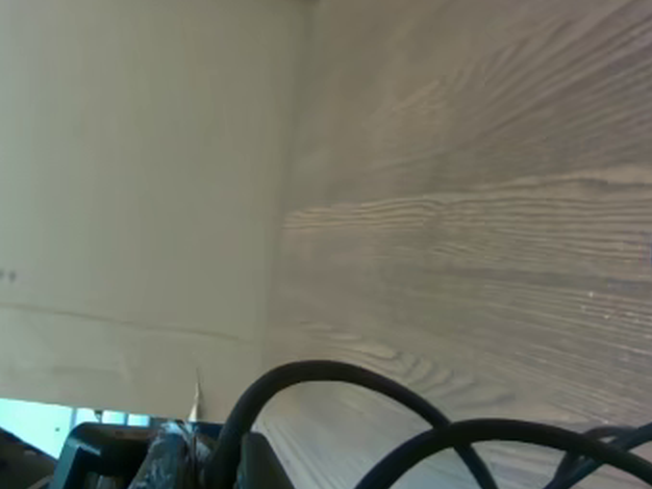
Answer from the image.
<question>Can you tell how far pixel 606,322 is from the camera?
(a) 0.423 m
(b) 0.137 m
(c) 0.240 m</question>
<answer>a</answer>
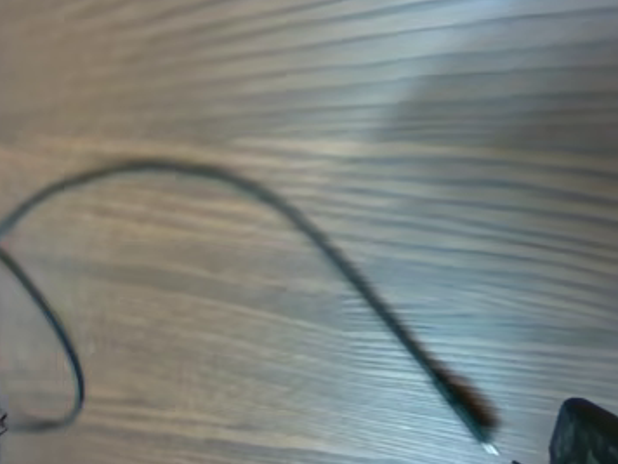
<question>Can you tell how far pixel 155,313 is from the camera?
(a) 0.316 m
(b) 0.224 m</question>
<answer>a</answer>
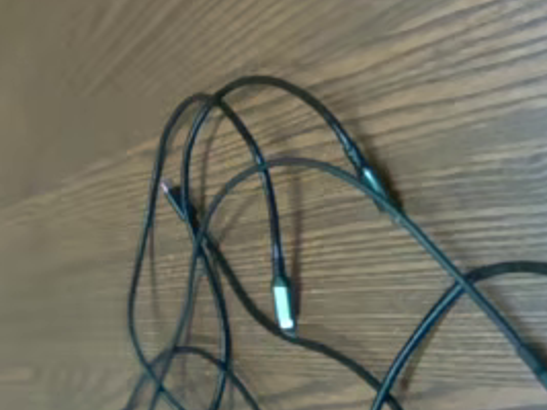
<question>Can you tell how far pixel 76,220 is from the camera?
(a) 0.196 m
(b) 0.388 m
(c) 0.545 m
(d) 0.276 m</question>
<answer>c</answer>
